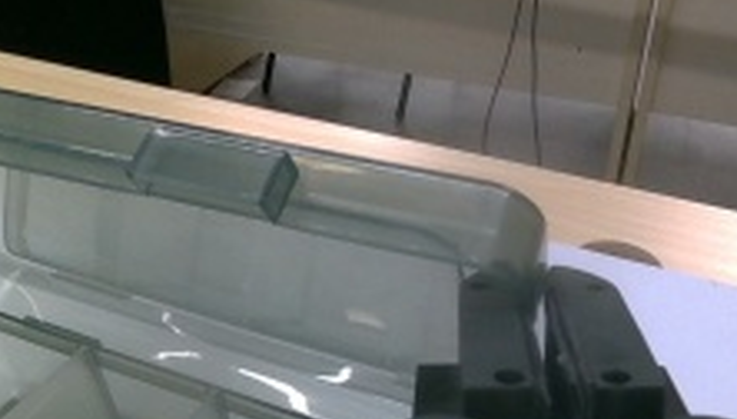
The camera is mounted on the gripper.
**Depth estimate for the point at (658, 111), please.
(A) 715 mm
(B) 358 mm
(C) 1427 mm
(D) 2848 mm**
C

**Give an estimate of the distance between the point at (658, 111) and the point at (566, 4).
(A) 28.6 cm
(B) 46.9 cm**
A

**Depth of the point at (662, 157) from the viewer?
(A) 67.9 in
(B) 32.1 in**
A

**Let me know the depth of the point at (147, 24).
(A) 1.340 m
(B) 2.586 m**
A

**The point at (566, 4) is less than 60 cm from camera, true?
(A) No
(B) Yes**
A

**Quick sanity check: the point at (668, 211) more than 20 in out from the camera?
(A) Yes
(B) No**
B

